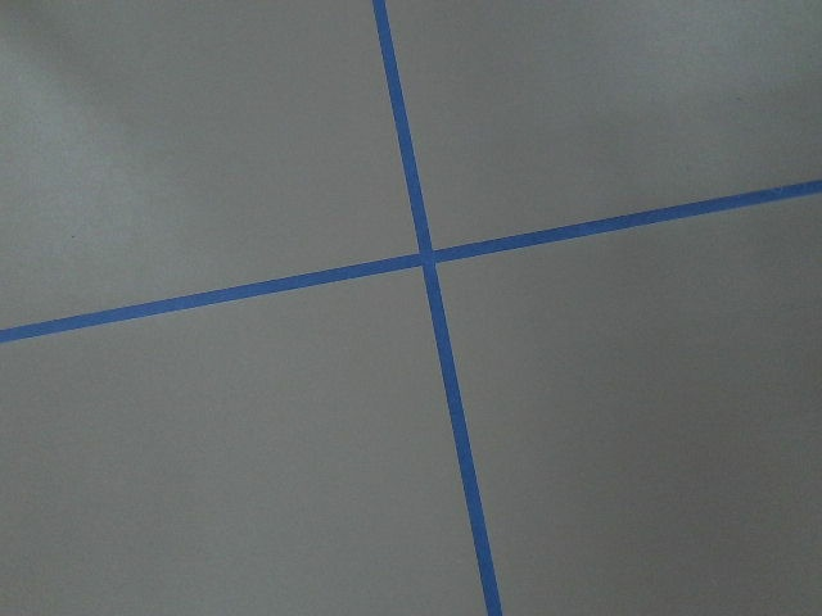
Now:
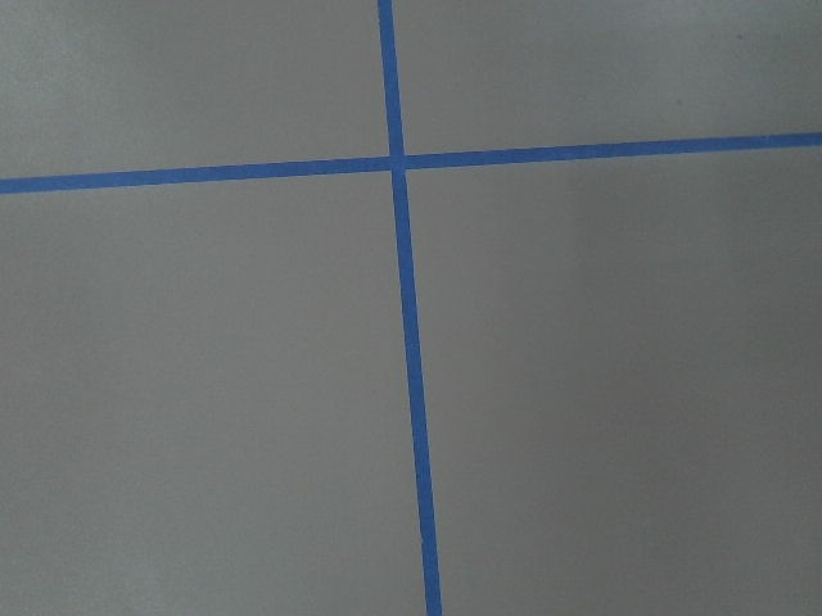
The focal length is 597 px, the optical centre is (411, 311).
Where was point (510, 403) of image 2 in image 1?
[561, 475]
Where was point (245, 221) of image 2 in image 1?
[295, 327]
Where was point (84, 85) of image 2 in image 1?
[146, 224]
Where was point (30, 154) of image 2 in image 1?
[104, 290]
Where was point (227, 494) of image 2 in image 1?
[300, 588]
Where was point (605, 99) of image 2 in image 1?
[616, 174]
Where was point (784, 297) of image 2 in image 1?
out of view
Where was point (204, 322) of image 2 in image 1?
[266, 425]
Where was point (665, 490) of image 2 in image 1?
[731, 550]
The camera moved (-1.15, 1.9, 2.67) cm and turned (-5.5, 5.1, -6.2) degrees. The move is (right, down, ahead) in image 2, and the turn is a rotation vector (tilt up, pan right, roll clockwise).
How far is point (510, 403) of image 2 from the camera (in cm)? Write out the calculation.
In image 1: (561, 475)
Lens distortion: small
Corrected for the turn = (561, 475) rotated by (5.5, -5.1, 6.2) degrees = (488, 424)
Shift in x = 488 - 510 = -22 px
Pixels from centre = 488 - 411 = 77 px
Depth = (focal length × move right - pixels from centre × move ahead) / shift = (597 × (-1.15) - 77 × 2.67) / (-22) = (-686.55 - 205.59) / (-22) = -892.14 / (-22) = 40.6 cm
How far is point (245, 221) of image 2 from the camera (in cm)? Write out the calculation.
In image 1: (295, 327)
Lens distortion: small
Corrected for the turn = (295, 327) rotated by (5.5, -5.1, 6.2) degrees = (240, 254)
Shift in y = 254 - 221 = 33 px
Pixels from centre = 254 - 311 = -57 px
Depth = (focal length × move down - pixels from centre × move ahead) / shift = (597 × 1.9 - (-57) × 2.67) / 33 = (1134.3 - (-152.19)) / 33 = 1286.49 / 33 = 39.0 cm
